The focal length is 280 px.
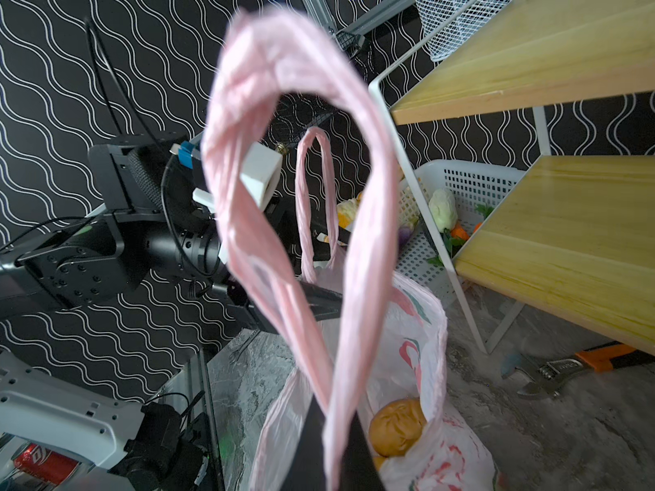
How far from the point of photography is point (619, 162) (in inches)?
10.89

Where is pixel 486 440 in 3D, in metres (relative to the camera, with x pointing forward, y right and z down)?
(0.315, 0.181, 0.208)

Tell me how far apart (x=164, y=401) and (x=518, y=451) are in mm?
711

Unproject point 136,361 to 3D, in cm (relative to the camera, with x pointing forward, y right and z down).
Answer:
(67.0, -45.5, 25.8)

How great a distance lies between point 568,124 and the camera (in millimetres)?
432

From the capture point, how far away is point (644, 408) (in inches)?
10.55

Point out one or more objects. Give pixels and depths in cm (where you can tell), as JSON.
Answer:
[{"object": "blurred loop handle", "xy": [246, 237]}, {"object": "wrench", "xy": [547, 372], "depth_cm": 31.7}]

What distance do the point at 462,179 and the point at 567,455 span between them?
41.8cm

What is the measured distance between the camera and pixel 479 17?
30.8cm

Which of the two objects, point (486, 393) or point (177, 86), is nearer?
point (486, 393)

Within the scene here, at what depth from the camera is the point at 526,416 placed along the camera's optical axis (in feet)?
1.019

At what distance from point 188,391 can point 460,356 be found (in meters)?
0.597

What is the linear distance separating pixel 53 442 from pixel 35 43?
22.73 inches

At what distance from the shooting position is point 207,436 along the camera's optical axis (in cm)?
52.3

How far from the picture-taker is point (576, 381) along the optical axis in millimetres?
308

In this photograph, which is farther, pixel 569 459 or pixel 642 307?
pixel 569 459

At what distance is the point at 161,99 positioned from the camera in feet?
1.841
